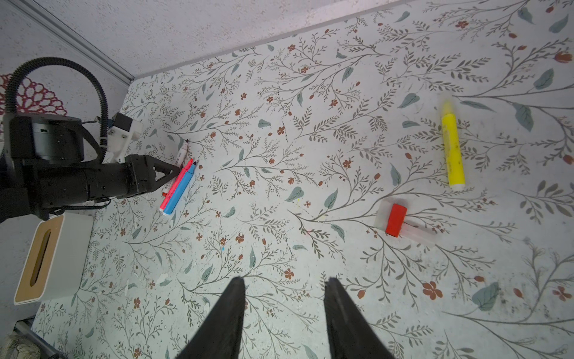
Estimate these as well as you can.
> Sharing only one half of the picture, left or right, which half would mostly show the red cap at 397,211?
right
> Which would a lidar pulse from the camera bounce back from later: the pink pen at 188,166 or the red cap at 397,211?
the pink pen
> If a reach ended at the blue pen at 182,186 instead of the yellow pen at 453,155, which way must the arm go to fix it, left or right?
right
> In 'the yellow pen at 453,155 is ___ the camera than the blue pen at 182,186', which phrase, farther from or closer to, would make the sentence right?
closer to
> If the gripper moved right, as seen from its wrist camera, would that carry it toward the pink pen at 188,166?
no
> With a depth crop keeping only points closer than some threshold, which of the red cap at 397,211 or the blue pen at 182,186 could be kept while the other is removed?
the red cap
